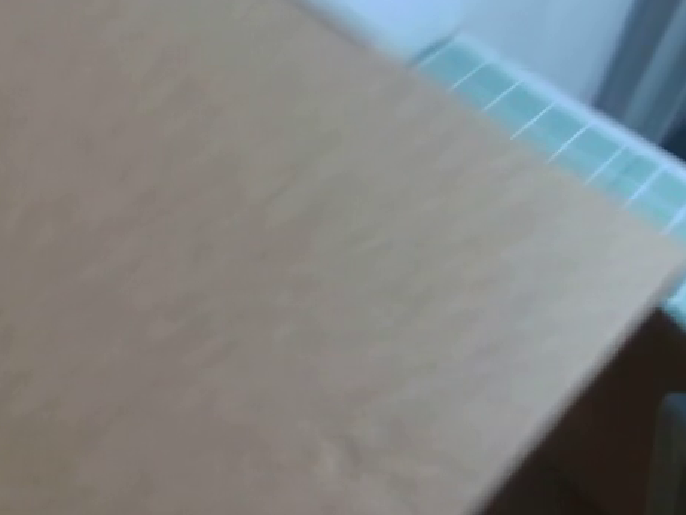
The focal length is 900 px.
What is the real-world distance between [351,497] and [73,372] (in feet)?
0.249

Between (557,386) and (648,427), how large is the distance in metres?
0.165

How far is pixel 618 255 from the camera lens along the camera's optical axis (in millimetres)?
278

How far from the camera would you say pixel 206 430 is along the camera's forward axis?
0.221 m

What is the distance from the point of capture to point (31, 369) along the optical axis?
0.228 meters

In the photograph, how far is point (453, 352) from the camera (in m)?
0.244

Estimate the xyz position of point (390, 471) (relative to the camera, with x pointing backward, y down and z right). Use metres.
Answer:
(-0.219, 0.052, 0.012)

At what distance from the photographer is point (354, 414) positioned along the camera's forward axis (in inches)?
8.97

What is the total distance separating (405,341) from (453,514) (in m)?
0.050

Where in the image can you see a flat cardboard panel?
(213,276)

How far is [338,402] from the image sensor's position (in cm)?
23.0

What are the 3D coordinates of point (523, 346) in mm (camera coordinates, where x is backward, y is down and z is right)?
(-249, 25, 50)

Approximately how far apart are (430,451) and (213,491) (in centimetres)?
5.4

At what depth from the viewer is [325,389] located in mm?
232

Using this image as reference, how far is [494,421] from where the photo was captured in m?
0.231
